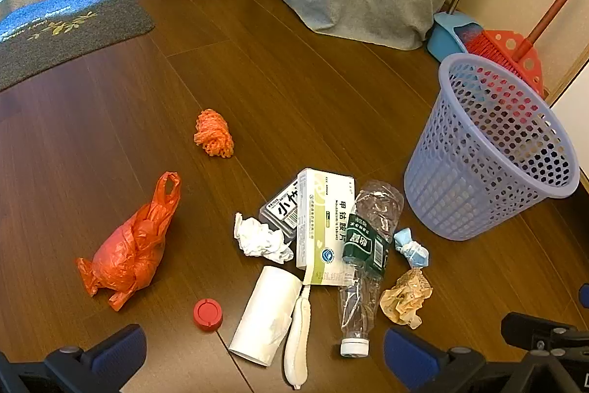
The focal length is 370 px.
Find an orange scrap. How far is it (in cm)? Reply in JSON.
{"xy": [211, 135], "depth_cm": 45.0}
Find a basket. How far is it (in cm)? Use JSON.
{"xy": [494, 150], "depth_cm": 30.1}
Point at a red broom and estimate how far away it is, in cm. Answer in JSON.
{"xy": [513, 51], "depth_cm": 61.2}
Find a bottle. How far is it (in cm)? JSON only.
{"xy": [374, 219], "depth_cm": 41.7}
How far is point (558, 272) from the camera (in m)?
0.489
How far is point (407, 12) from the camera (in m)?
0.598
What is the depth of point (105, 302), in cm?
36.5
